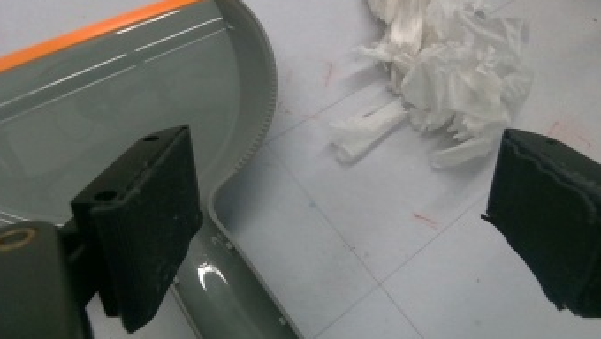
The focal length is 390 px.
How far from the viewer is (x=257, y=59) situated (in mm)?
209

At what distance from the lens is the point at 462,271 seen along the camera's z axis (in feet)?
0.581

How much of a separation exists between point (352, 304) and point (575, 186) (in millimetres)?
115

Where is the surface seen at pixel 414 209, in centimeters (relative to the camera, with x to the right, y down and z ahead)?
(5.8, 2.0, 19.1)

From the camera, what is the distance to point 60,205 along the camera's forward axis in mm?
182

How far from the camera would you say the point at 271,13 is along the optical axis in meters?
0.248

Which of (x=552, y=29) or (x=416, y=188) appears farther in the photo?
(x=552, y=29)

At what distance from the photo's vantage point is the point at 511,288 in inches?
6.85

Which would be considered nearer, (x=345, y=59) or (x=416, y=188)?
(x=416, y=188)

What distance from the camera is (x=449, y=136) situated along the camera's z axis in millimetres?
213

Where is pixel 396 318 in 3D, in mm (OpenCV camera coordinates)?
(43, 66, 165)

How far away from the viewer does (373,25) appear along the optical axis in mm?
250

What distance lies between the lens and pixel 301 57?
0.233 m

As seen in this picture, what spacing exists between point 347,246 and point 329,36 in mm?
135

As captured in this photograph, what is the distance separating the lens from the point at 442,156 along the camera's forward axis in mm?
197

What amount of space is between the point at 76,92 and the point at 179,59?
55mm

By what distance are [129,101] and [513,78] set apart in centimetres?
18.9

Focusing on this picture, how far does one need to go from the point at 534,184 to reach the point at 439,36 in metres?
0.142

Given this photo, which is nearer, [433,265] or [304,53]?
[433,265]

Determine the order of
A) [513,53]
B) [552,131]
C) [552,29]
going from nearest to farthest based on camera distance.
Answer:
[513,53]
[552,131]
[552,29]

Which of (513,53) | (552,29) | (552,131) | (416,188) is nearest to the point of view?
(513,53)

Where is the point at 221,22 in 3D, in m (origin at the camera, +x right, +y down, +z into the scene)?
(-0.044, -0.084, 0.224)
